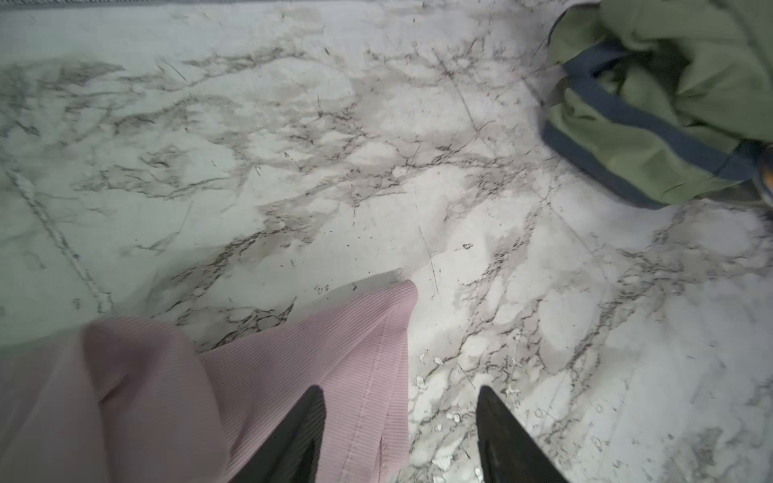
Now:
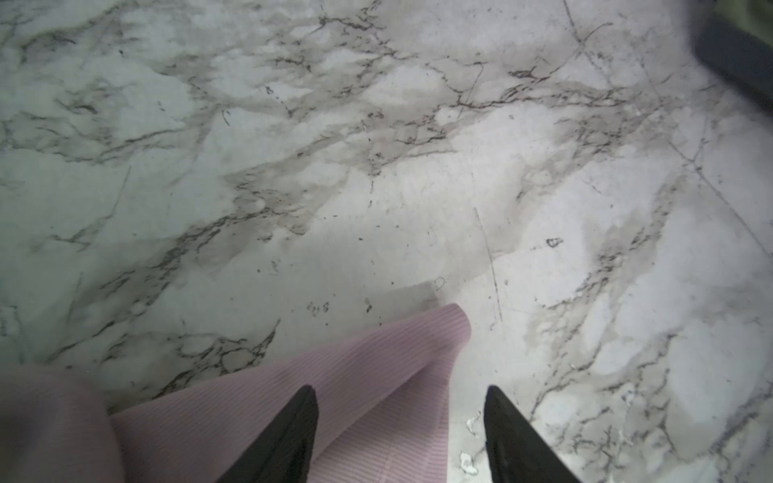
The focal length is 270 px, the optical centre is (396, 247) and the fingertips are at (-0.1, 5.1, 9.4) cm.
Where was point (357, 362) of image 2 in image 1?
[349, 317]
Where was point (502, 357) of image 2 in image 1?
[440, 315]
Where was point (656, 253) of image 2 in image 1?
[527, 252]
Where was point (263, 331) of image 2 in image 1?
[285, 304]
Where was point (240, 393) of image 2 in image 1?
[275, 337]
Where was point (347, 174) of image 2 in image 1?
[338, 206]
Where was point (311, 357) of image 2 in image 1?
[320, 314]
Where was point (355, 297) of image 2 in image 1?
[345, 281]
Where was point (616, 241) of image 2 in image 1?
[504, 245]
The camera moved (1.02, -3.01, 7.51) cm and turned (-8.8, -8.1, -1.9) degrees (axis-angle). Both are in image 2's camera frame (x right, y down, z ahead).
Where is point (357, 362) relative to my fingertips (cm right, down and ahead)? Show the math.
Match in image 1: (349, 317)
Lens distortion: small
Without the rotation = (349, 317) rotated by (8.8, 8.1, 1.9) degrees = (387, 272)
Shift in y = 272 − 362 = -90 px
Pixels from centre = 272 − 247 = 25 px
Depth = (focal length × move down − pixels from centre × move ahead) ÷ shift = (270 × (-3.01) − 25 × 7.51) ÷ (-90) = (-812.7 − 187.75) ÷ (-90) = -1000.45 ÷ (-90) = 11.1 cm
Right of the camera ≈ -1.6 cm
Down from the camera ≈ 4.4 cm
From the fingertips = (right, down, depth) − fingertips = (-1.6, 4.4, 11.1) − (-0.1, 5.1, 9.4) = (-1.5, -0.7, 1.7) cm
Is that point where the fingertips would close? no
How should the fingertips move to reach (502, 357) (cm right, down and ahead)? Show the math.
Match in image 1: (440, 315)
Lens distortion: small
Without the rotation = (440, 315) rotated by (8.8, 8.1, 1.9) degrees = (477, 276)
Shift in y = 276 − 357 = -81 px
Pixels from centre = 276 − 247 = 29 px
Depth = (focal length × move down − pixels from centre × move ahead) ÷ shift = (270 × (-3.01) − 29 × 7.51) ÷ (-81) = (-812.7 − 217.79) ÷ (-81) = -1030.49 ÷ (-81) = 12.7 cm
Right of the camera ≈ 5.0 cm
Down from the camera ≈ 4.8 cm
From the fingertips = (right, down, depth) − fingertips = (5.0, 4.8, 12.7) − (-0.1, 5.1, 9.4) = (5.1, -0.3, 3.3) cm
Is that point where the fingertips would close? no
